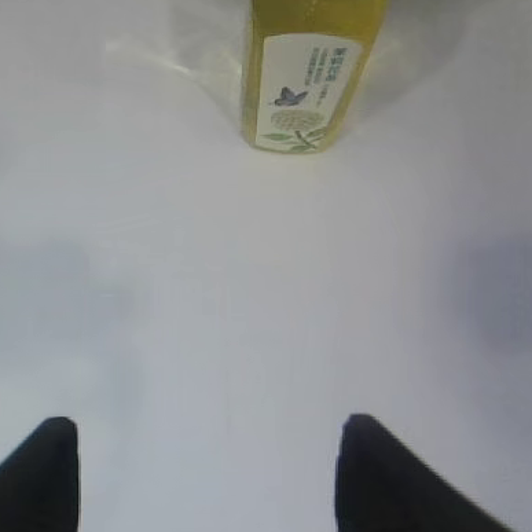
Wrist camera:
Input: To grab the bottle at <314, 25>, do I steer left or right?
Output: Hmm, right.
Input: Does the TCP fall short of the bottle at <314, 25> after 8 cm along its heading? Answer yes or no.
Output: yes
Input: How far up or down in the gripper frame must the TCP shift to be aligned with the bottle at <314, 25>?
Output: Go 7.2 cm up.
